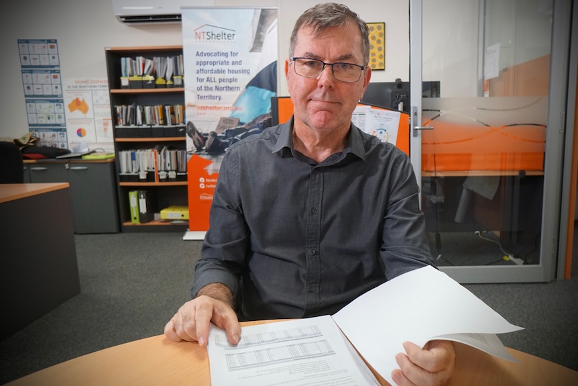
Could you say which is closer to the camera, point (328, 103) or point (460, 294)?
point (460, 294)

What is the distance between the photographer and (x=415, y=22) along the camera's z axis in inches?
98.7

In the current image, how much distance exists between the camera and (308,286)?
104 centimetres

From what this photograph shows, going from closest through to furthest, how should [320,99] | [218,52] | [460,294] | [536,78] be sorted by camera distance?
[460,294] → [320,99] → [536,78] → [218,52]

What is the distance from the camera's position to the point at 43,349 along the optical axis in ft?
6.42

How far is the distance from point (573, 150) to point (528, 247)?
0.71 meters

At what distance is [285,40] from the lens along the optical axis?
418cm

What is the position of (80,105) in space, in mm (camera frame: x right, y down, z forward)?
(-2301, -971, 4367)

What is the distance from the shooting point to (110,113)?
4227 mm

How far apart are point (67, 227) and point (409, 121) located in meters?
2.36

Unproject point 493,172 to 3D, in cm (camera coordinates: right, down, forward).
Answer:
(138, -14, 266)

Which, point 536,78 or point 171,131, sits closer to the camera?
point 536,78

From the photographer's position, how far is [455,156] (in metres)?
2.66

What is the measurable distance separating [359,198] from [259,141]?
0.33 metres

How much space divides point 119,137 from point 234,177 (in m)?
3.40

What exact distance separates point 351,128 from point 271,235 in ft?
1.23

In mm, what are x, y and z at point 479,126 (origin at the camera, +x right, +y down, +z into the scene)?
(1254, -436, 2598)

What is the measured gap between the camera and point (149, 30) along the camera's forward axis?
167 inches

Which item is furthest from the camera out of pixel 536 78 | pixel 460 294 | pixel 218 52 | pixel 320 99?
pixel 218 52

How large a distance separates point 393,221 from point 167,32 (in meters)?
4.01

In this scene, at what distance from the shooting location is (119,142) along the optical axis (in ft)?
13.7

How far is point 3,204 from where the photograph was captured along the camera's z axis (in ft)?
6.72
